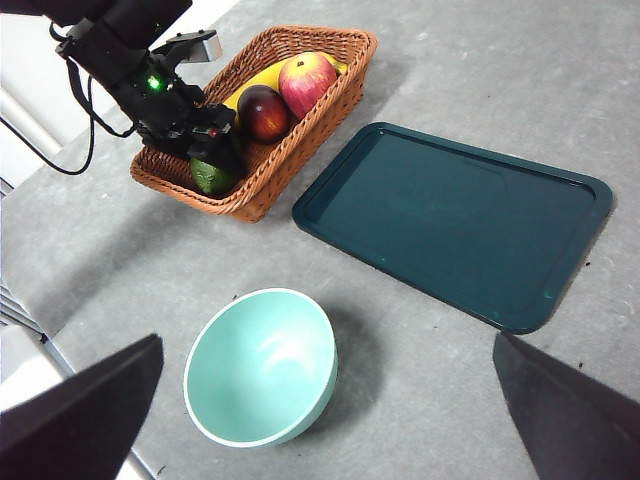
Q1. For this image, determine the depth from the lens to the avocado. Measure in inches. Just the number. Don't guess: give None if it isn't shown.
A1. 19

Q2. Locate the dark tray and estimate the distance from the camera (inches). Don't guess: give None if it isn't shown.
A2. column 450, row 221, 16 inches

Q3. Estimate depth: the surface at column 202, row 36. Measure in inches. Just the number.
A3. 17

